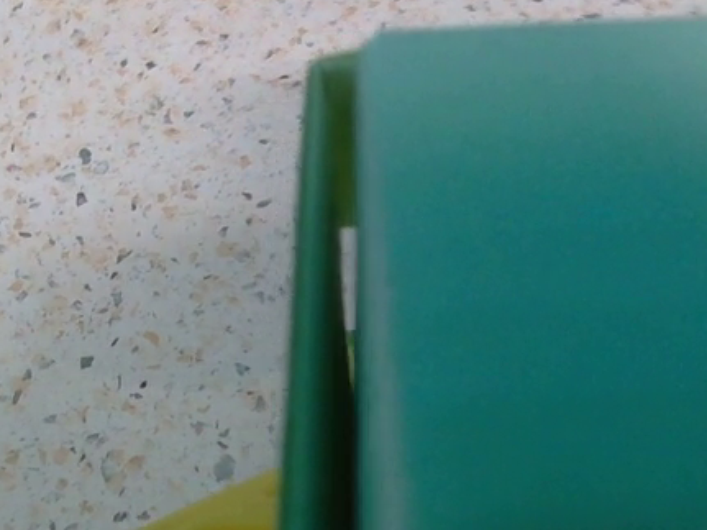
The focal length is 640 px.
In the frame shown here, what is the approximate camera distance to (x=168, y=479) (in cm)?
12.9

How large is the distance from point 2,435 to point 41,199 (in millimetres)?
56

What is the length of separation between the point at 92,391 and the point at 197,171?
5.5 cm

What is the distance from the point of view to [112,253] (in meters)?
0.147

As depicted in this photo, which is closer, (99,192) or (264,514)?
(264,514)

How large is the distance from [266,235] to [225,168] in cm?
2.1

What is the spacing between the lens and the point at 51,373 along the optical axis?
0.138m

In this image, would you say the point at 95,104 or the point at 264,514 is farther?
the point at 95,104

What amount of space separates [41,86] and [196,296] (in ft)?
0.247

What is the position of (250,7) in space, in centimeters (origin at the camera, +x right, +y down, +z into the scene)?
(-2.8, -6.9, 17.0)

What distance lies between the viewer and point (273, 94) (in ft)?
0.523

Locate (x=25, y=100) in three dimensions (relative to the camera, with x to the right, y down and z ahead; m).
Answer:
(-0.085, -0.043, 0.165)

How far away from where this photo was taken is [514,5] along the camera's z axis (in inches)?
6.46

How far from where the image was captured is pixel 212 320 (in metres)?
0.140

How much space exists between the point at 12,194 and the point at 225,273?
0.059 m

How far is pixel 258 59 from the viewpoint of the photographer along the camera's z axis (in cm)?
16.4

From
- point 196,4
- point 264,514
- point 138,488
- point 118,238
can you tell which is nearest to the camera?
point 264,514

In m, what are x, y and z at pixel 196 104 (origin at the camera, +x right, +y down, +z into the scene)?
(-0.040, -0.041, 0.160)

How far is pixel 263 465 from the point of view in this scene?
128 millimetres

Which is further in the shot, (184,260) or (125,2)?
(125,2)

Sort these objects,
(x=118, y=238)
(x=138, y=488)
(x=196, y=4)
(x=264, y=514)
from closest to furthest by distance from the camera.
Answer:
(x=264, y=514)
(x=138, y=488)
(x=118, y=238)
(x=196, y=4)

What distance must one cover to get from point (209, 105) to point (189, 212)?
1.16 inches

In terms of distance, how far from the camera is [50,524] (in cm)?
12.7
